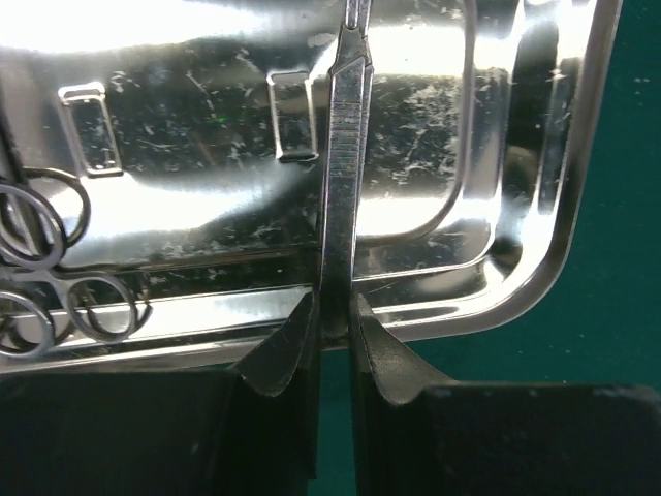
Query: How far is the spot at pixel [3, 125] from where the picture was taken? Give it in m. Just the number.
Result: 0.115
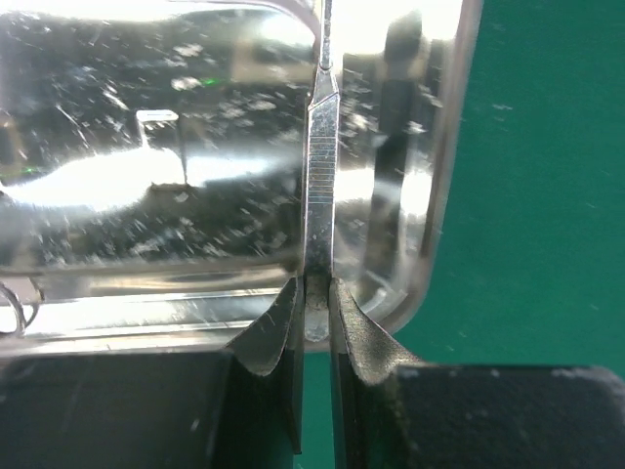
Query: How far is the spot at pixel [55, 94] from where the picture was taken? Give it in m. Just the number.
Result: 0.113
